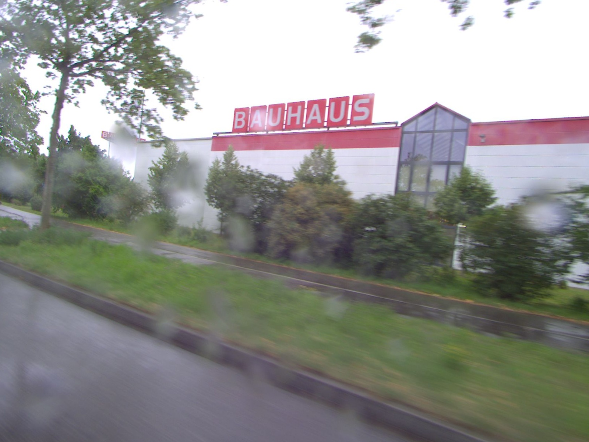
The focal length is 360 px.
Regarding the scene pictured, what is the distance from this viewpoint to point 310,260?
13.6m

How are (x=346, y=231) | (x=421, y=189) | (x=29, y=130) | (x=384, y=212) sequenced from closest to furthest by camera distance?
(x=384, y=212), (x=346, y=231), (x=29, y=130), (x=421, y=189)

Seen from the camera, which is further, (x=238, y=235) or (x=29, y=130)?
(x=29, y=130)

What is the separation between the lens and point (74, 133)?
43.5 m

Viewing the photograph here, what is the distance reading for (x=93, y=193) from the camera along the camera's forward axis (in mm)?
22347

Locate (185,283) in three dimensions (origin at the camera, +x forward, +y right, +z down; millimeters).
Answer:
(7030, -2152, 1176)

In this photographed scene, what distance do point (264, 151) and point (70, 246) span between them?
2287cm

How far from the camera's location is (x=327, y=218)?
13138 mm

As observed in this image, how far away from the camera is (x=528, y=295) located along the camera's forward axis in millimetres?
10371

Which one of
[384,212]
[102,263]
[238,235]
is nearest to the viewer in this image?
[102,263]

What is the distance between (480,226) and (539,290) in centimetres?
233

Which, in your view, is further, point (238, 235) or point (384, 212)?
point (238, 235)

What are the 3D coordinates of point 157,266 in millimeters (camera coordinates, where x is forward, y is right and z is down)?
(8253, -3181, 1017)

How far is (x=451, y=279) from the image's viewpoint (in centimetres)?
1165

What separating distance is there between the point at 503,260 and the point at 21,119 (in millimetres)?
24702

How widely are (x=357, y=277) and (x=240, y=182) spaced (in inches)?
299

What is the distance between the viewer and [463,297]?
1035 centimetres

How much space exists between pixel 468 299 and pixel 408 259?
2.08 meters

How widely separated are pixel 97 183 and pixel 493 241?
2223 cm

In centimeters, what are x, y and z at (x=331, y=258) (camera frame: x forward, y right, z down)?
(1382, 139, 136)

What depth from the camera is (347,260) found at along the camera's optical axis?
1349 centimetres

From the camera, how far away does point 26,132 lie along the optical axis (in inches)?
813
